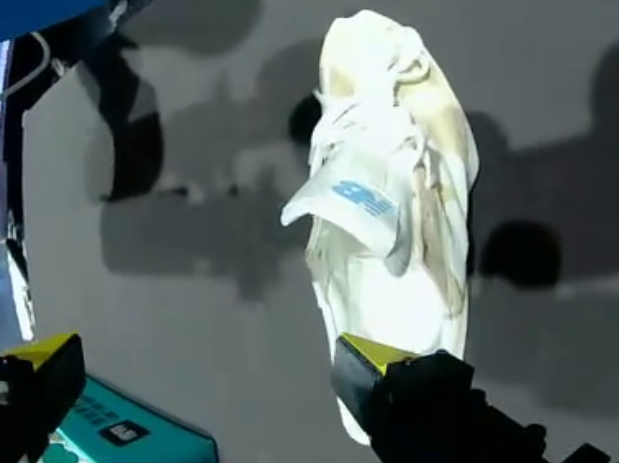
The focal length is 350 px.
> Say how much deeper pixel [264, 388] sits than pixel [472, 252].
Approximately 9.1 cm
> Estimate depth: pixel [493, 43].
Approximately 22.0 cm
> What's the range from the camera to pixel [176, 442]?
Approximately 36.2 cm
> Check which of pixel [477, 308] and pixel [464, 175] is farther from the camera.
Pixel [477, 308]
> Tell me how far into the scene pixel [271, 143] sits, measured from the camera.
Approximately 31.8 cm
